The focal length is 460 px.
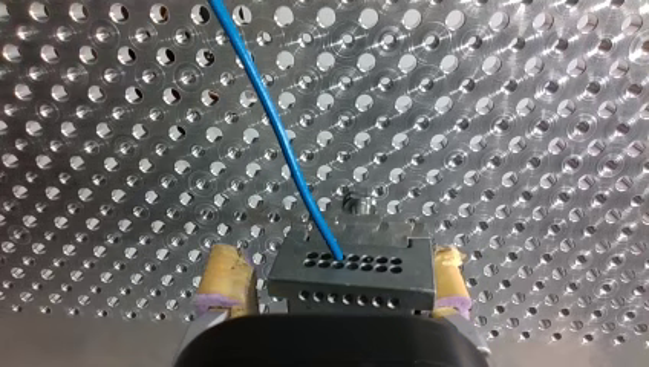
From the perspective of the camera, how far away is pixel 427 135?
0.821ft

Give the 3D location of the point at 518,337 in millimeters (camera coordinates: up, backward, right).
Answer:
(-95, -311, 129)

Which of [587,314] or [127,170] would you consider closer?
[127,170]

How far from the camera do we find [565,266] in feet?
0.930

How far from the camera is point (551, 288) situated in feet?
0.955

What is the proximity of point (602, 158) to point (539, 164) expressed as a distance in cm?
3.3

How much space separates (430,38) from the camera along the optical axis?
0.745 feet

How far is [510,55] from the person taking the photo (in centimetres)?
22.9

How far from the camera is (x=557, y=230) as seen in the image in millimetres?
272

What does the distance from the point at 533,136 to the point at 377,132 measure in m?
0.083

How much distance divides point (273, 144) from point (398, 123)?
7.0 cm

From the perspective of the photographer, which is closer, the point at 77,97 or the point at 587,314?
the point at 77,97

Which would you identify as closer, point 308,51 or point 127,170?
point 308,51

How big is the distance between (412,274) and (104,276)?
0.253m

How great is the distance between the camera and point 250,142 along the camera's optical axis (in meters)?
0.259

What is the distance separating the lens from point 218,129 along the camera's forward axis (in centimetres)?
25.6

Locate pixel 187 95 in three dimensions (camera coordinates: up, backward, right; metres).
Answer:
(0.054, -0.248, -0.075)
